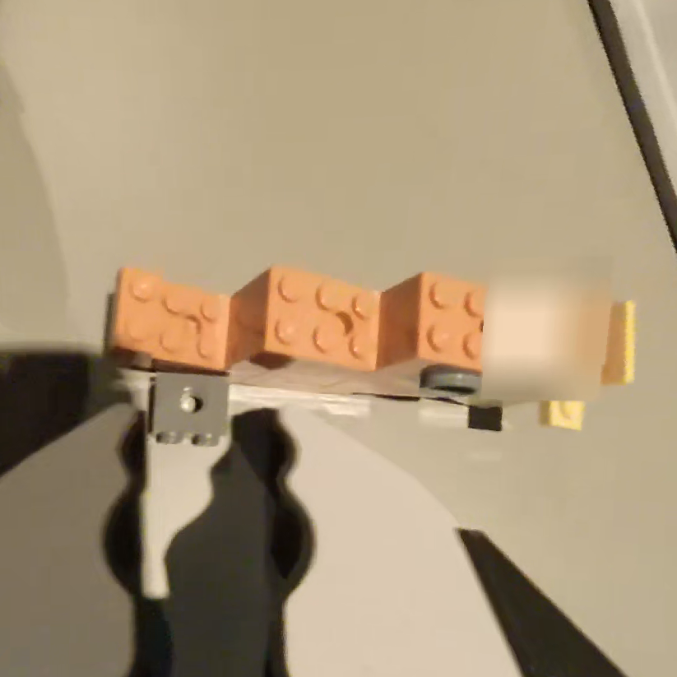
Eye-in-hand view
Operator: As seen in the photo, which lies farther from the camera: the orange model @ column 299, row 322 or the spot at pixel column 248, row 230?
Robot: spot at pixel column 248, row 230
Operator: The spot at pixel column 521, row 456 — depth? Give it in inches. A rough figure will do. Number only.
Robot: 6
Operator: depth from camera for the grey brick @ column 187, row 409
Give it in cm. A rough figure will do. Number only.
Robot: 14
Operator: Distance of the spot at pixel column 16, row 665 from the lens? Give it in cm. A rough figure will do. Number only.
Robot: 6
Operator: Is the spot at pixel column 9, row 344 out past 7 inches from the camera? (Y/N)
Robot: N
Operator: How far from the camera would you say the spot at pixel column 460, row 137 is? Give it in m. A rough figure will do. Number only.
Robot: 0.18
